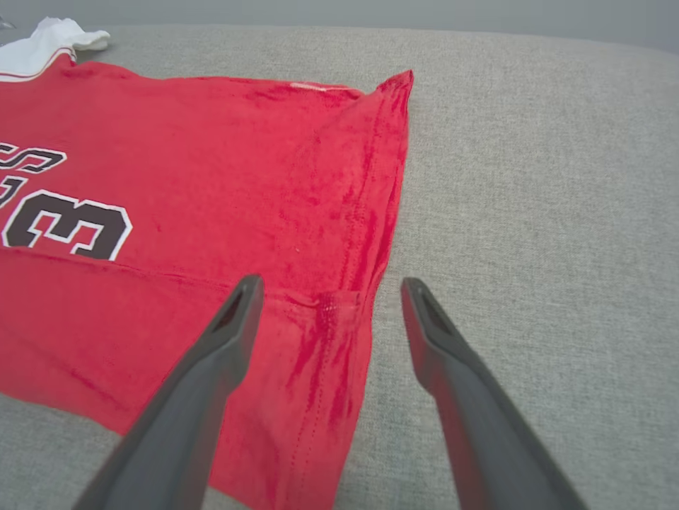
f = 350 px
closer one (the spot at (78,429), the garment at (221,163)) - the spot at (78,429)
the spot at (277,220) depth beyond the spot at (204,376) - 12.5cm
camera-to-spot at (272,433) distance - 14.4cm
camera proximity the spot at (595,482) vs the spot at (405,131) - the spot at (595,482)
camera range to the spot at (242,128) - 23.2cm
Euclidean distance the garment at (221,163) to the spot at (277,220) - 5.9cm
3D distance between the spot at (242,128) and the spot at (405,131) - 10.9cm
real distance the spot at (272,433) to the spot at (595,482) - 13.4cm
